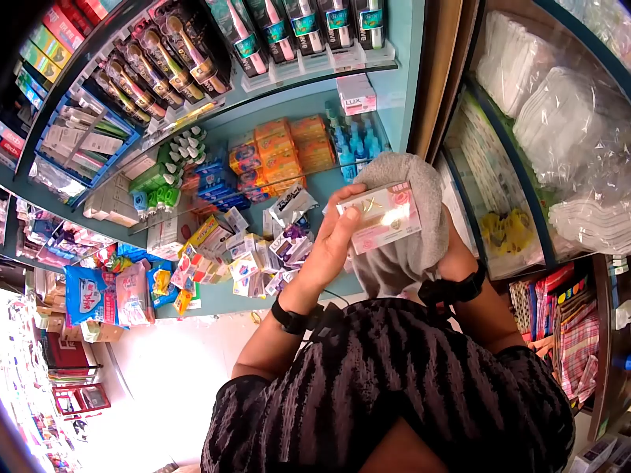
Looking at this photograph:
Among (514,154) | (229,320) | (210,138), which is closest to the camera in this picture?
(514,154)

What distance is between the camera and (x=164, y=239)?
823 mm

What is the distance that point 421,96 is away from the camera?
40.4cm

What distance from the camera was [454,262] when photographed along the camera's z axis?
285mm

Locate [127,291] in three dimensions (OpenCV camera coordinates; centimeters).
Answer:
(-95.3, 26.2, 92.4)

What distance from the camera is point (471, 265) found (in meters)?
0.28

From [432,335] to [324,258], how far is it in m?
0.15

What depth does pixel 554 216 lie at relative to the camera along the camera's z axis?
21.0 cm

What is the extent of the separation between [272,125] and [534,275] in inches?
50.52

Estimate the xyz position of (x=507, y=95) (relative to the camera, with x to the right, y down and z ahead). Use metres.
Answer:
(0.305, -0.237, 0.251)

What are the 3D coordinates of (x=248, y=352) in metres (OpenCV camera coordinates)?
(-0.110, 0.183, 0.346)

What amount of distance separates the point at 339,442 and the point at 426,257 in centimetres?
22.4

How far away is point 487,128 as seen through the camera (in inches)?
13.70

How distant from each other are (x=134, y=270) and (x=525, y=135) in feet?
4.90

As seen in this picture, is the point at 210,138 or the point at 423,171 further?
the point at 210,138

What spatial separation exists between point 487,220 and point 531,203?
0.19 metres

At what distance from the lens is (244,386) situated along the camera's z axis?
27.2 cm

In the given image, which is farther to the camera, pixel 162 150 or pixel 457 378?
pixel 162 150

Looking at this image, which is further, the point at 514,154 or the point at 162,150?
the point at 162,150

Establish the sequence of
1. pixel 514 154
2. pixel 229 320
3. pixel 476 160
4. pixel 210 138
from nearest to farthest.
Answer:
pixel 514 154 < pixel 476 160 < pixel 210 138 < pixel 229 320

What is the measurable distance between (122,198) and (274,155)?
57.9 centimetres

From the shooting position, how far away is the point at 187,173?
832 mm

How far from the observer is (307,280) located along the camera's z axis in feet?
1.01
